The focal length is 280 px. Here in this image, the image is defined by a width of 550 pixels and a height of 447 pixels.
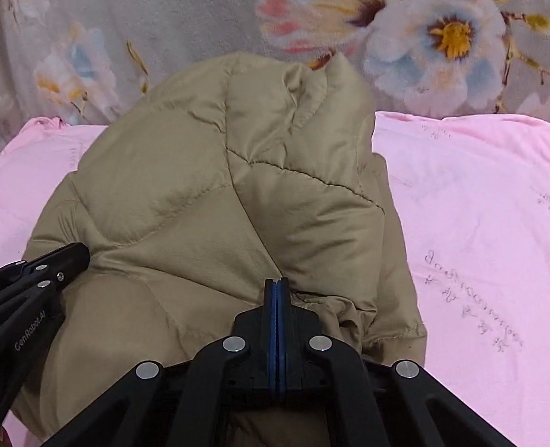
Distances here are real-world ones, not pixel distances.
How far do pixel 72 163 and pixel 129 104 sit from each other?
0.511ft

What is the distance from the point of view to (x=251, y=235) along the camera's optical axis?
12.9 cm

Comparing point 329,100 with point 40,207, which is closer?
point 329,100

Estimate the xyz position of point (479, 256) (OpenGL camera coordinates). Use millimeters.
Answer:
(172, -28, -186)

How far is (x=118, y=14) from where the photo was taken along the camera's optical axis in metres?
0.28

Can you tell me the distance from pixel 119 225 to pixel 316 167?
112 mm

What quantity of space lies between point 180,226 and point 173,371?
8.0cm

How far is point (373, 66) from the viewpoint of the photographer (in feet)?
1.06

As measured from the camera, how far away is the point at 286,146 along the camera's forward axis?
134mm

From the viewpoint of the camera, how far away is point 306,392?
0.06m

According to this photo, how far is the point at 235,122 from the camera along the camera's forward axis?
6.11 inches

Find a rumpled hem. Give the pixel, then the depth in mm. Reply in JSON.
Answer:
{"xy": [392, 331], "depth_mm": 109}

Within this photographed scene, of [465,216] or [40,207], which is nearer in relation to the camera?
[465,216]

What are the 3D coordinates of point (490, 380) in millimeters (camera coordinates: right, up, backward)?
(140, -103, -117)

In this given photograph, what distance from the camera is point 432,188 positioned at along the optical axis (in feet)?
0.80

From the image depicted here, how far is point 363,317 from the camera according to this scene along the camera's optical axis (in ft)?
0.36

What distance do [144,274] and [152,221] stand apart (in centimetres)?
2.9

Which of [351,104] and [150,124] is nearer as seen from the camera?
[351,104]
